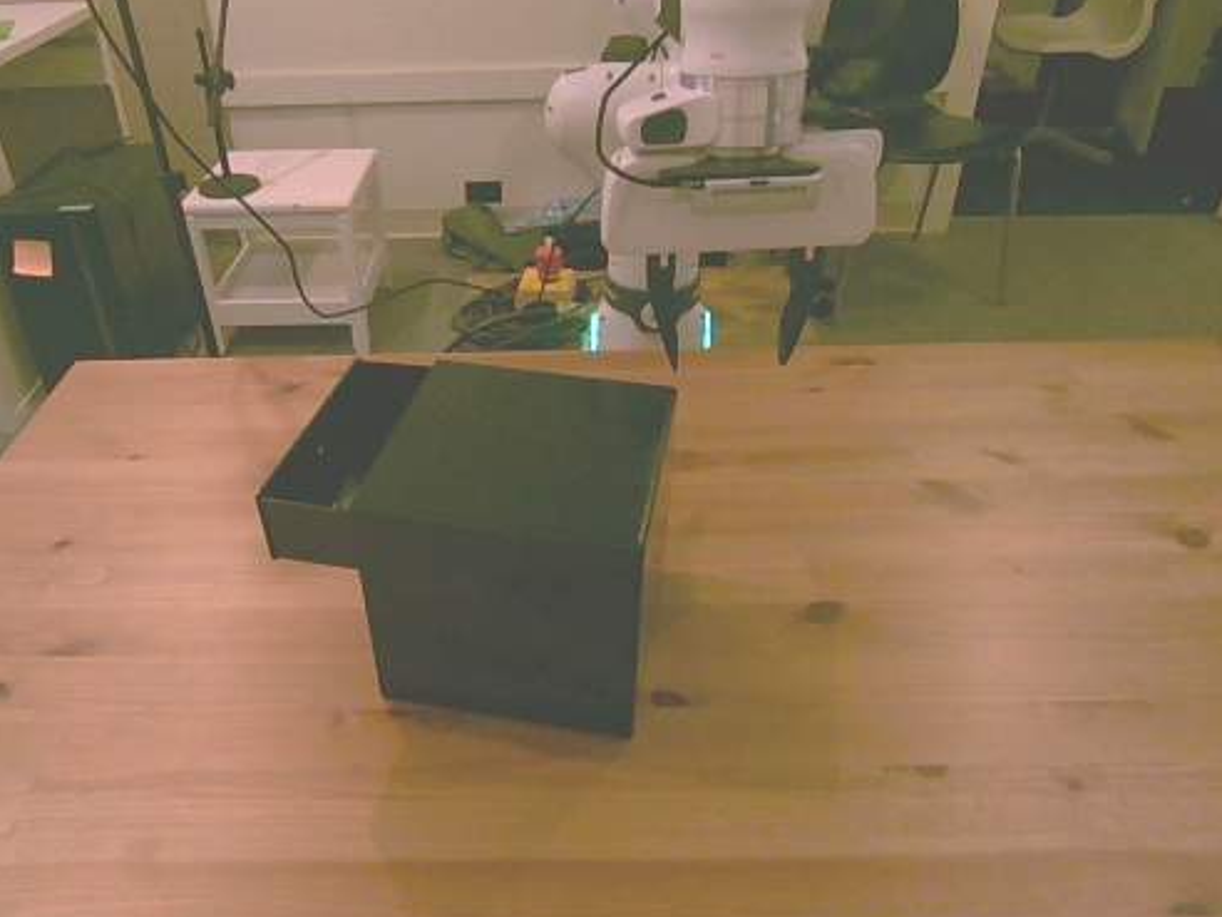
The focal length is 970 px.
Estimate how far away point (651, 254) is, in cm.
71.4
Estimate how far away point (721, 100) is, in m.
0.636
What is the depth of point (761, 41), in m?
0.619
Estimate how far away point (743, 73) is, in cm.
62.5
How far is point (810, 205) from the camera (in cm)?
68.8
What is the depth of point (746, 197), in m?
0.686
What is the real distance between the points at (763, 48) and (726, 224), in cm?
12.3
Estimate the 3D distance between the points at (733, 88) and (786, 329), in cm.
19.5
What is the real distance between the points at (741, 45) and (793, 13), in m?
0.037
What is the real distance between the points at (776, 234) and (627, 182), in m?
0.116
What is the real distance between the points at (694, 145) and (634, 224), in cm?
7.1
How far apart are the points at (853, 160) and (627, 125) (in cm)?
16.0
